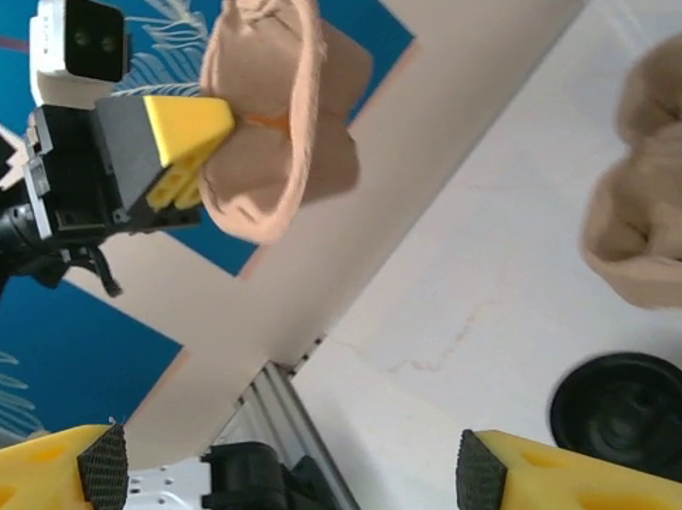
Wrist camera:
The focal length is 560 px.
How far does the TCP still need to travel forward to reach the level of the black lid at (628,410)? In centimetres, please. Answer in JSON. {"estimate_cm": 21.2}
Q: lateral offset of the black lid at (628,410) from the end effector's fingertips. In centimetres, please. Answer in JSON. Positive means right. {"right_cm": 22.4}
